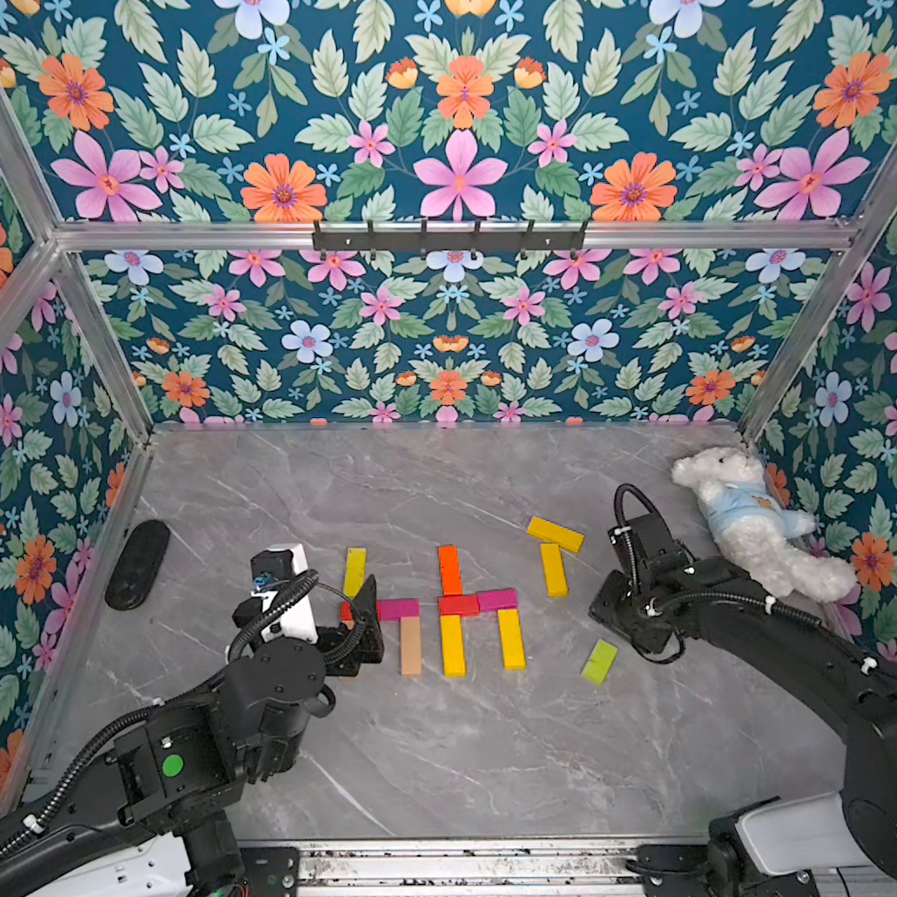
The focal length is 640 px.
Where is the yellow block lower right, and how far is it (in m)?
(453, 633), 0.942 m
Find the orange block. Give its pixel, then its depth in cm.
(450, 564), 102.1 cm
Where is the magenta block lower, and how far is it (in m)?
(495, 600), 0.982 m
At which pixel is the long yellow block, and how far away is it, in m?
(356, 563), 1.026 m
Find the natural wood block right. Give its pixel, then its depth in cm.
(412, 628), 95.4 cm
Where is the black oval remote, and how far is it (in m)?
(138, 566), 0.997 m
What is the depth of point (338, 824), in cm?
80.2
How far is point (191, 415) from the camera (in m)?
1.246
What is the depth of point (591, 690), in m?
0.902
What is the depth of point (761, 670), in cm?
56.4
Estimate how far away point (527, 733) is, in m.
0.868
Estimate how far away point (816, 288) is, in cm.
102.8
